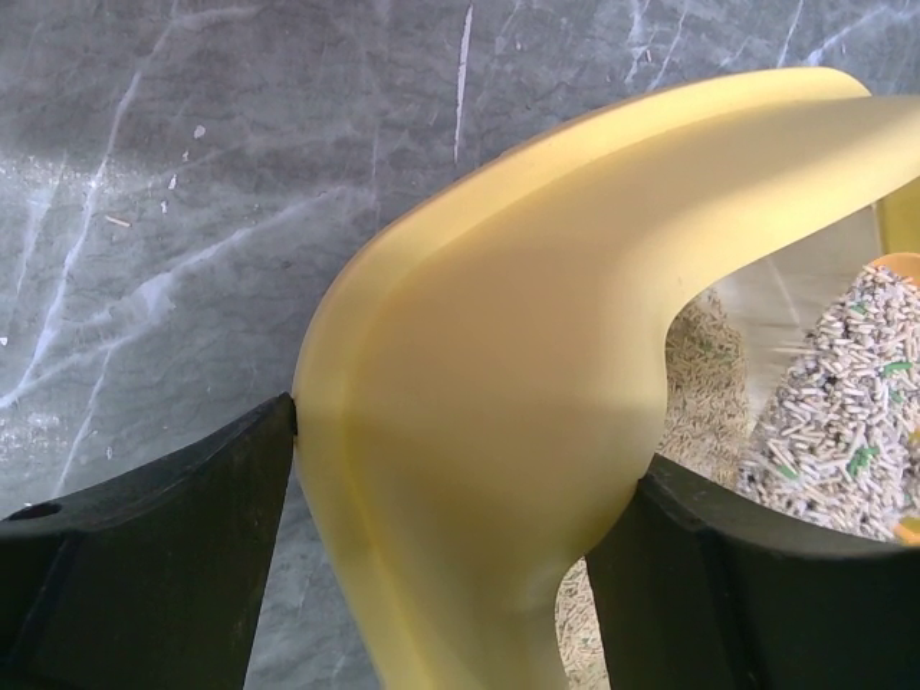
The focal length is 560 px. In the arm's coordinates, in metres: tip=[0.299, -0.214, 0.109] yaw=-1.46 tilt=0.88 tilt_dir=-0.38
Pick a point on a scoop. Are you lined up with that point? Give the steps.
Scoop: at (480, 384)
Going straight down, the gripper lands at: (435, 415)
Offset right in the image ~ -0.002 m
Offset up in the image ~ 0.013 m
Image right, in the arm's axes = (cos(yaw), sin(yaw)) = (cos(-1.46), sin(-1.46)) = (0.111, -0.994)
Image up, in the arm's axes = (-sin(yaw), cos(yaw)) = (0.994, 0.111)
Move = offset right * image right + offset up * image up = -0.002 * (0.111, -0.994) + 0.013 * (0.994, 0.111) = (0.013, 0.003) m
Goal = tip + move = (0.299, -0.214) + (0.013, 0.003) = (0.312, -0.211) m
Length of the move = sqrt(0.013**2 + 0.003**2) = 0.013 m
Lined up (within 0.02 m)? 0.013 < 0.02, so yes
